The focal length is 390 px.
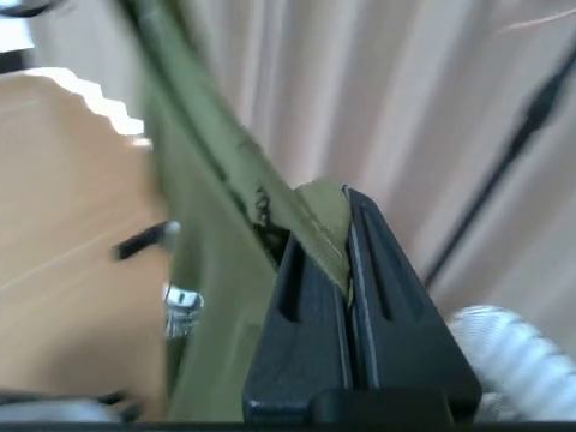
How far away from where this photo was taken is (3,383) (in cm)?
86.3

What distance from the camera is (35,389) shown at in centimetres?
86.3

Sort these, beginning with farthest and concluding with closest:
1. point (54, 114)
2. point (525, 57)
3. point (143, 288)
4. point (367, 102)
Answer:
point (54, 114), point (143, 288), point (367, 102), point (525, 57)

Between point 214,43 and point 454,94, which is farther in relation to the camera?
point 214,43

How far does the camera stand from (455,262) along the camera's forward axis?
0.865m

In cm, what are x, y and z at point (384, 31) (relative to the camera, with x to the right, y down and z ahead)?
(16.5, -31.3, 65.7)

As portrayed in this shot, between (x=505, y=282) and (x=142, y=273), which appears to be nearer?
(x=505, y=282)

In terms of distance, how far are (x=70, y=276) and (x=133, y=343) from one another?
27.1 centimetres

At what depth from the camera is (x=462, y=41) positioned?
62.7cm

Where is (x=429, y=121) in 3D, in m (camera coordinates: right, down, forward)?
(0.267, -0.178, 0.729)

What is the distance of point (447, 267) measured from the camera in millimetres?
883

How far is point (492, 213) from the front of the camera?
74.3 cm

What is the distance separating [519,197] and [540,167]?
0.230ft

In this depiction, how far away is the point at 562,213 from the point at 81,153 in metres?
1.410

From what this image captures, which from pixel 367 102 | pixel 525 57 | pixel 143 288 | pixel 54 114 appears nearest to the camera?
pixel 525 57

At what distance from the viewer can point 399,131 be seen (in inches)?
30.73

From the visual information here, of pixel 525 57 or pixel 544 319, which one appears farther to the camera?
pixel 544 319

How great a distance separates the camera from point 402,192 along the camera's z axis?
33.52 inches

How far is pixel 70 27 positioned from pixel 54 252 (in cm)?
67.9

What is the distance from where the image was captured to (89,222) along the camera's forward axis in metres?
1.169

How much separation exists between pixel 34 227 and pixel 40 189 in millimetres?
162

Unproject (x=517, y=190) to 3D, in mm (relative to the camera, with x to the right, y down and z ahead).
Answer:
(417, -47, 687)

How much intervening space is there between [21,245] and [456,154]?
1.132m
